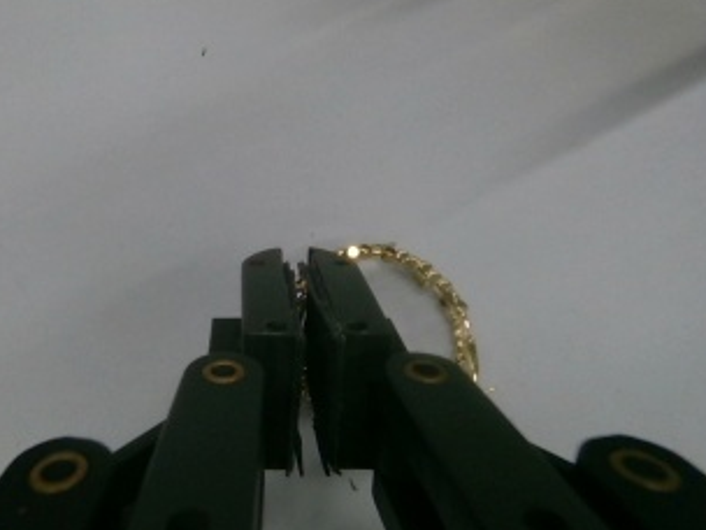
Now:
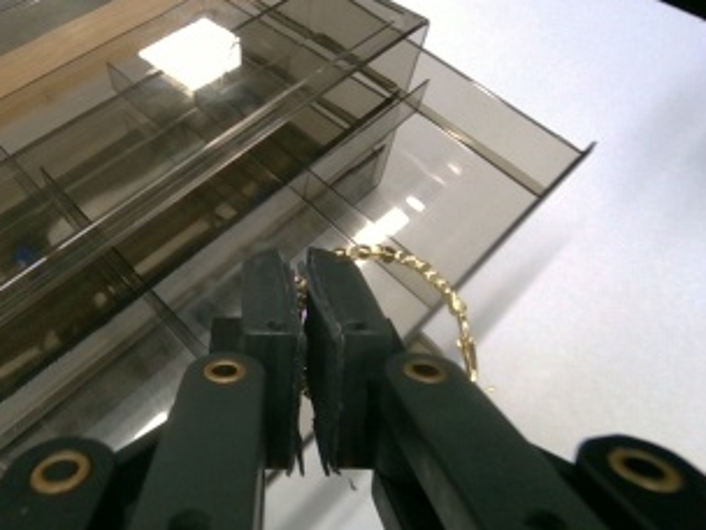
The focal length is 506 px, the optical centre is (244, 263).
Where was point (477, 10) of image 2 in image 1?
out of view
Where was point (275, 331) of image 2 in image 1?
on the gripper
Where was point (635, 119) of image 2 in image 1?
out of view
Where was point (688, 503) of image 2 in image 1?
on the gripper
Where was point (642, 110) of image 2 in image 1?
out of view
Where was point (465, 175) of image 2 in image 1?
out of view
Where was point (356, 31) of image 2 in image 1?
out of view
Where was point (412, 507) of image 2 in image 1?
on the gripper
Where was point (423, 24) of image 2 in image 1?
out of view
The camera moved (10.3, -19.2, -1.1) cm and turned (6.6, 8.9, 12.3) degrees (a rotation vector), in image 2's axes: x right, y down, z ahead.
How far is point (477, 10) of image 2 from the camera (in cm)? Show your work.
In image 1: out of view, so can't triangulate
Depth by eye: about 37.6 cm
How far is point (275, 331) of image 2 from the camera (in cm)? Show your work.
In image 1: it moves with the camera, so can't triangulate
Depth by eye: about 8.0 cm
